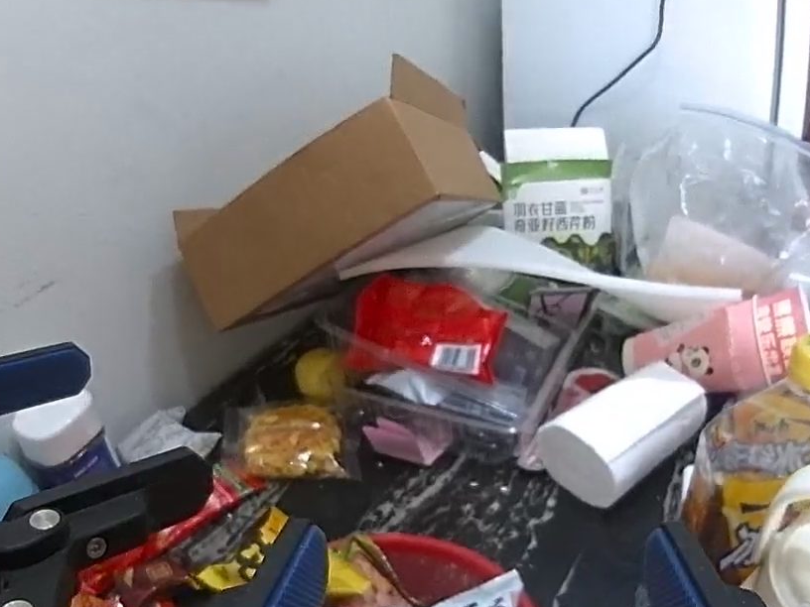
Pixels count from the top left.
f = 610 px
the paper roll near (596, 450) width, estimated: 7.3 cm.
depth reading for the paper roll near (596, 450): 43.4 cm.
